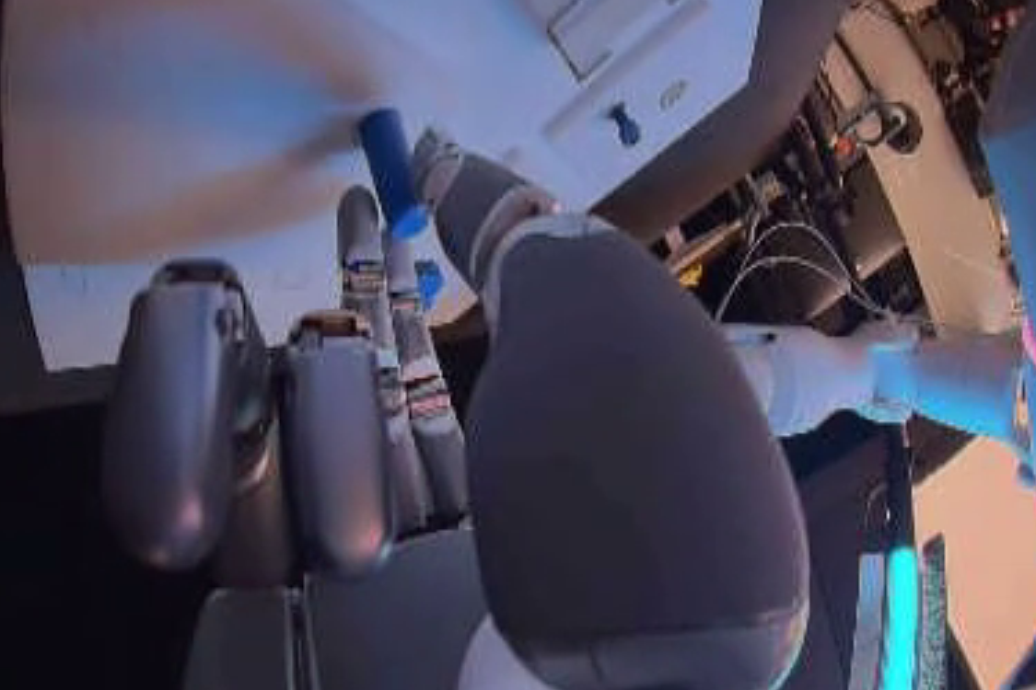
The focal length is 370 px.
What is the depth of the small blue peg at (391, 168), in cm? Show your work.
Physical size ~ 4.2 cm
Endpoints: (374, 110), (411, 235)
Apparent size = sqrt((411 - 374)**2 + (235 - 110)**2) = 130 px
Depth = focal length * physical size / apparent size = 370 * 4.2 / 130 = 12.0 cm
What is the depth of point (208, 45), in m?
0.077
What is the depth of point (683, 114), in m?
0.263
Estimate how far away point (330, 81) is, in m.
0.111
